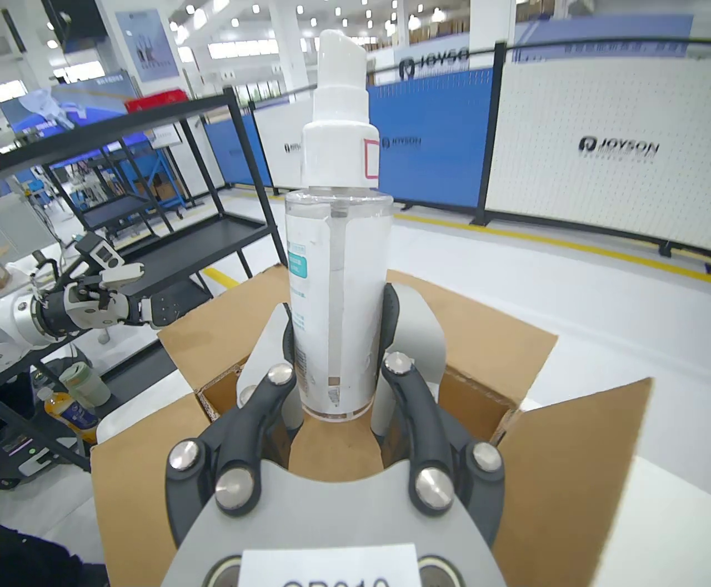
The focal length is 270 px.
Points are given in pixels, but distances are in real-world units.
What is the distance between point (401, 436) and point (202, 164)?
42.60 inches

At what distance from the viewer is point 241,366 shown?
0.372 m

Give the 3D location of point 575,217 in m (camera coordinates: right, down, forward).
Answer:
(1.578, -0.523, 1.765)

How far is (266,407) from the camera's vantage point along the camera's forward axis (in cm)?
7.4

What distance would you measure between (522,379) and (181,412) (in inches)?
15.09

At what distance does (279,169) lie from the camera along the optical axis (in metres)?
2.948

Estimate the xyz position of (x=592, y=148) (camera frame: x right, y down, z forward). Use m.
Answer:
(1.511, -0.896, 1.518)

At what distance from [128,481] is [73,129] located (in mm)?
605

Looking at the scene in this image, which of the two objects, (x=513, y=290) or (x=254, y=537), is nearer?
(x=254, y=537)

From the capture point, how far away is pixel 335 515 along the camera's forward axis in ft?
0.173

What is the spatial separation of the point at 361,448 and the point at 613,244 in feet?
7.053

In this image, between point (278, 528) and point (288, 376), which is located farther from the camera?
point (288, 376)

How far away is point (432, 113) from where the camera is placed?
1910 mm

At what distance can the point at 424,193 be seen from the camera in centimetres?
227.4

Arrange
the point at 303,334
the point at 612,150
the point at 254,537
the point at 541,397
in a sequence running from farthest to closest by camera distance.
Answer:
the point at 612,150, the point at 541,397, the point at 303,334, the point at 254,537

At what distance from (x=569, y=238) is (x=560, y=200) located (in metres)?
0.272

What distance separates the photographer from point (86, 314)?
1.061 ft

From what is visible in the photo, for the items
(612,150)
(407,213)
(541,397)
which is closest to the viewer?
(541,397)

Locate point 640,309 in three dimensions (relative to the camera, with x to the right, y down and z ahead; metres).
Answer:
(1.420, 0.078, 1.199)

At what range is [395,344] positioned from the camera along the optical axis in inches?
3.50

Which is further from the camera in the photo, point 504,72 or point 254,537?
point 504,72

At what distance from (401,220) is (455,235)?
54.6cm

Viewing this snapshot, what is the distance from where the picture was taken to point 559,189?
1745mm
